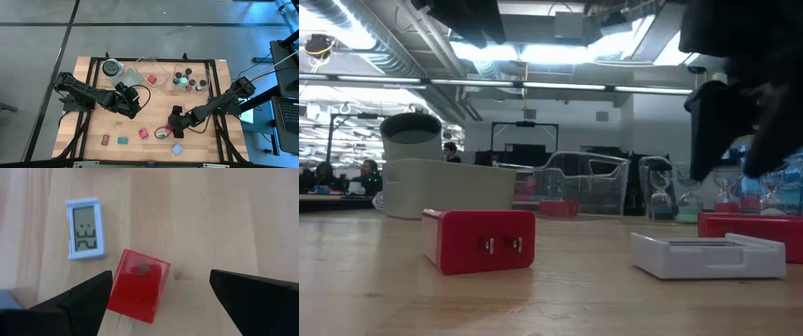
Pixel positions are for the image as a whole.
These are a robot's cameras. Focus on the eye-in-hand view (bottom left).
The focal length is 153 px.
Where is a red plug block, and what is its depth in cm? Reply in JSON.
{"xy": [139, 284], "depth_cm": 13.4}
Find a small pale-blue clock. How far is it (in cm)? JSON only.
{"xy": [85, 228], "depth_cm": 15.6}
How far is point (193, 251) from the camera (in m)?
0.167
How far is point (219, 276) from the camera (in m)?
0.099
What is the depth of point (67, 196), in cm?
17.4
